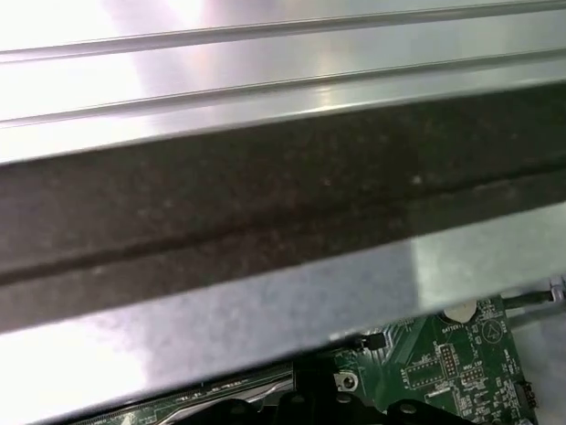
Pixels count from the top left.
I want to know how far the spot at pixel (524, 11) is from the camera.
10.3 inches
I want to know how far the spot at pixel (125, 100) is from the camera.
8.1 inches
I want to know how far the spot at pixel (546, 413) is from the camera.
7.9 inches
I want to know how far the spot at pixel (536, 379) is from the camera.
8.0 inches
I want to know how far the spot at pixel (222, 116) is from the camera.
8.5 inches
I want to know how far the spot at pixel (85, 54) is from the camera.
8.1 inches
